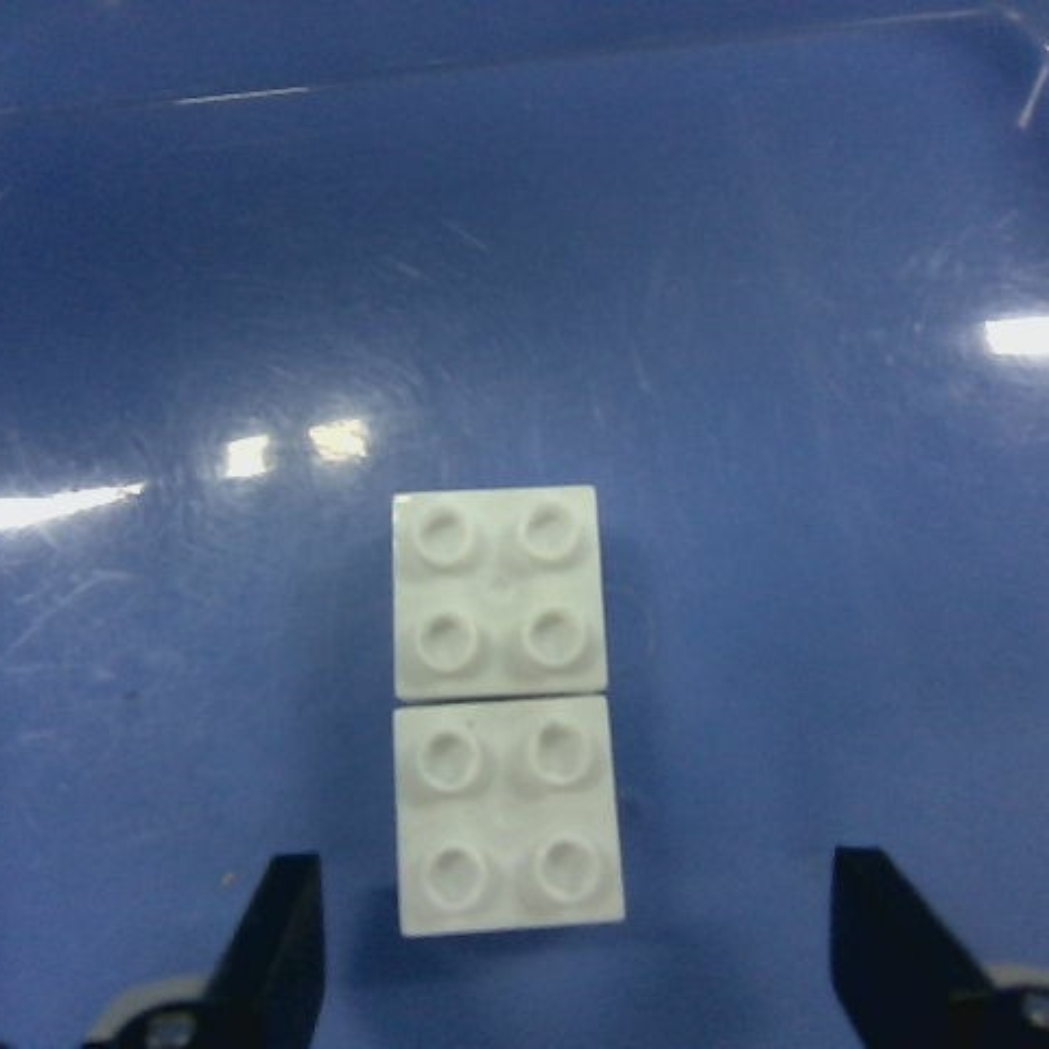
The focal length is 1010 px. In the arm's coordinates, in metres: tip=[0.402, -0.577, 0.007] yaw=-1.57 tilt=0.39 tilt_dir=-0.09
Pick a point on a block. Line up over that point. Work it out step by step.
Block: pixel (505, 781)
Spot straight below the gripper: (575, 897)
Gap right in the image ≈ -0.012 m
Gap up in the image ≈ 0.018 m
Image right, in the arm's axes = (cos(yaw), sin(yaw)) = (cos(-1.57), sin(-1.57)) = (0.001, -1.000)
Image up, in the arm's axes = (-sin(yaw), cos(yaw)) = (1.000, 0.001)
Move = gap right * image right + gap up * image up = -0.012 * (0.001, -1.000) + 0.018 * (1.000, 0.001) = (0.018, 0.012) m
New position = tip + move = (0.402, -0.577) + (0.018, 0.012) = (0.420, -0.565) m
Length of the move = sqrt(0.018^2 + 0.012^2) = 0.022 m
Lined up already (within 0.02 m)? 0.022 >= 0.02, so no
